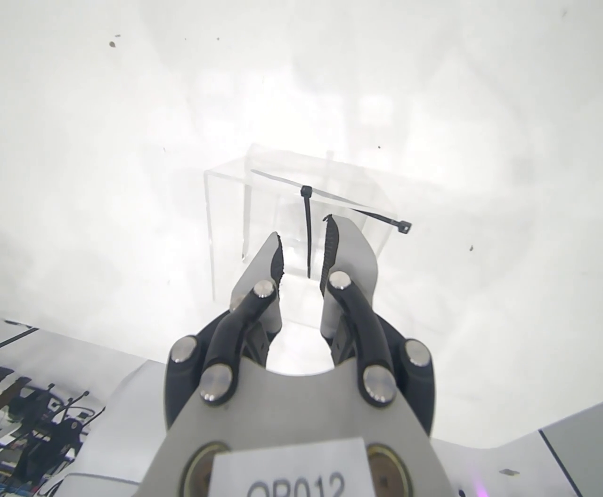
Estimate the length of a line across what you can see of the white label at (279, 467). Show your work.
Actual span ≈ 3.2 cm
Edges: (212, 467), (369, 467)
Span in the image = 369 - 212 = 157 px
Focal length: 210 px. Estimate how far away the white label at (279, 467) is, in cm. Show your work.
Depth = focal length × actual span / span in the image = 210 × 3.2 / 157 = 4.3 cm
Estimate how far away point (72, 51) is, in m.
0.11
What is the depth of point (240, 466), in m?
0.04
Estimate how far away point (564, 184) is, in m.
0.12
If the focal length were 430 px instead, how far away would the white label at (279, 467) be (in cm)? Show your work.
Depth = focal length × actual span / span in the image = 430 × 3.2 / 157 = 8.8 cm
